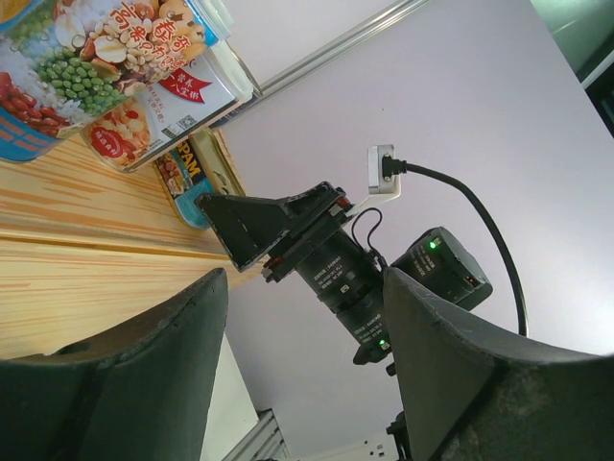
Forward gap along the tool axis between gripper tips and the tall can at (78, 57)? I need it in inches. Digits only. 4
Quick one: lateral offset from the jaws to the tall can at (78, 57)? I need it in inches. Digits only. Positive means right. -4
